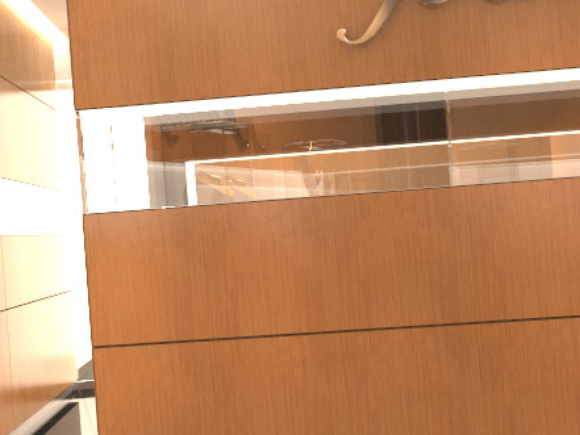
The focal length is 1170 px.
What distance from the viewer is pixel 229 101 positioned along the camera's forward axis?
14.7 feet

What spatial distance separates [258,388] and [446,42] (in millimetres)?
1486

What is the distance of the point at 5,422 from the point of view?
7889mm

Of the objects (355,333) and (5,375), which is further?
(5,375)

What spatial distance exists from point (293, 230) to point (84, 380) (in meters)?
6.99

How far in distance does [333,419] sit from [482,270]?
0.80m

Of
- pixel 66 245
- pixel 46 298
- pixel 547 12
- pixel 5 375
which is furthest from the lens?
pixel 66 245

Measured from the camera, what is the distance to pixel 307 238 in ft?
14.5

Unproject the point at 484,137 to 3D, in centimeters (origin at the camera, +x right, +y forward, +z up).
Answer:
(73, 432, 30)

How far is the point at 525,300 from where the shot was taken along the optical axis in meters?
4.29

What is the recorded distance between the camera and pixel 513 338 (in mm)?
4295

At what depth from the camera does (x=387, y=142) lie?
14.4 ft

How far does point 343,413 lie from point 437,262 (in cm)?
67

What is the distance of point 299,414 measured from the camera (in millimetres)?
4421

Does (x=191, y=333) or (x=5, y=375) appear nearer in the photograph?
(x=191, y=333)

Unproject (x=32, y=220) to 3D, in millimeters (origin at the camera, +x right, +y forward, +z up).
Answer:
(-2032, 9360, -22)

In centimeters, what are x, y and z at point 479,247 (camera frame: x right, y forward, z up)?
(71, 432, -11)

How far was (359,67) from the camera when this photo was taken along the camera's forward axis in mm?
4390

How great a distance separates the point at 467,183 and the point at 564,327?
2.12 feet

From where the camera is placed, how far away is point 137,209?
4.53 meters

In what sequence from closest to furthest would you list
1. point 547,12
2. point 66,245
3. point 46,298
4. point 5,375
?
point 547,12 → point 5,375 → point 46,298 → point 66,245

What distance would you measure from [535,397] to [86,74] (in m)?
2.11

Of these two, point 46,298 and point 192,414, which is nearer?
point 192,414
